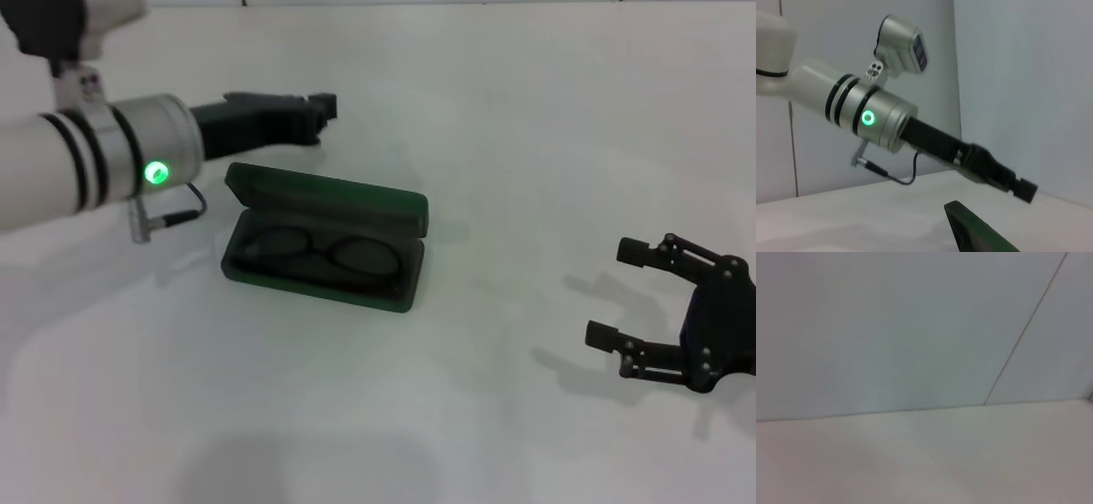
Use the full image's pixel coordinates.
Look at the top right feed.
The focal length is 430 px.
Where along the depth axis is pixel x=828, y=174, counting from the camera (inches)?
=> 35.3 in or so.
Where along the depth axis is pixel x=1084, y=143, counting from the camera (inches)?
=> Approximately 26.7 in.
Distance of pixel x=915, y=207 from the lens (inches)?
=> The depth is 29.7 in.
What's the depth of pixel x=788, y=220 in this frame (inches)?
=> Estimated at 28.2 in.
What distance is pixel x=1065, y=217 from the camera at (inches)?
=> Close to 26.2 in.
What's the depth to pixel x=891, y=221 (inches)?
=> I'd estimate 27.3 in.
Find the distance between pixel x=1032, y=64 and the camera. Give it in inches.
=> 30.0 in, roughly.
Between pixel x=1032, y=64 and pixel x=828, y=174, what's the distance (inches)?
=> About 18.4 in.
